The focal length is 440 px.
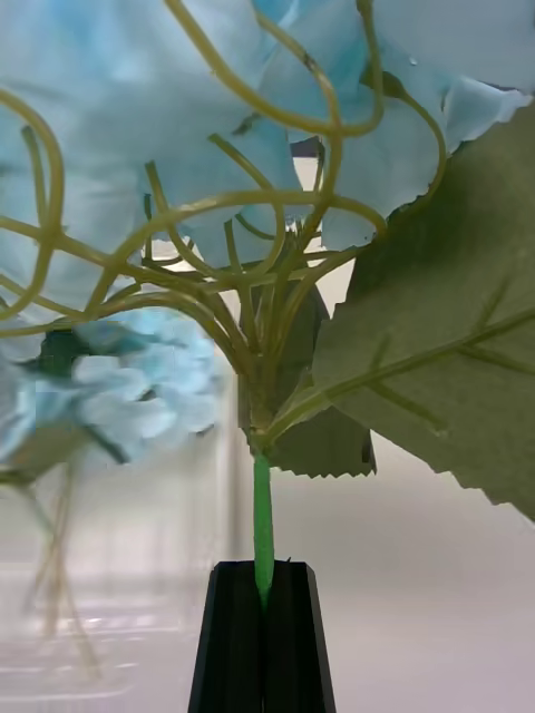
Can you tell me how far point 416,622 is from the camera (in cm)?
45.5

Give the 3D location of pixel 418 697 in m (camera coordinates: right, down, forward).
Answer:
(0.158, 0.352, 0.445)

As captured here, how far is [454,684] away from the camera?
0.45m

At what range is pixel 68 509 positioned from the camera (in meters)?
0.44

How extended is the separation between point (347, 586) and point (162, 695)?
203 millimetres

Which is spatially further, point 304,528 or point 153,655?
point 304,528

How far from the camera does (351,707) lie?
0.44m

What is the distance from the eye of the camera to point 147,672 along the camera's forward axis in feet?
1.22

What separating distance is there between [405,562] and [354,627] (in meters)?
0.09

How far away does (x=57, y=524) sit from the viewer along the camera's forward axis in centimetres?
43.6

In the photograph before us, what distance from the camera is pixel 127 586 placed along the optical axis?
0.43 m

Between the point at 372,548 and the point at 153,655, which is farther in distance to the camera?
the point at 372,548

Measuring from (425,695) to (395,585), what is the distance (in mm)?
112

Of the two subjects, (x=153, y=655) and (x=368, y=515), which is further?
(x=368, y=515)

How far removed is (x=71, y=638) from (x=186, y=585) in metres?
0.12

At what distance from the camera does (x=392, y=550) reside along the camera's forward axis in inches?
18.23

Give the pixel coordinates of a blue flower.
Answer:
[144, 123]

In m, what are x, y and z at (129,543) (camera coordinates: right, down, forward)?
(-0.136, 0.189, 0.439)
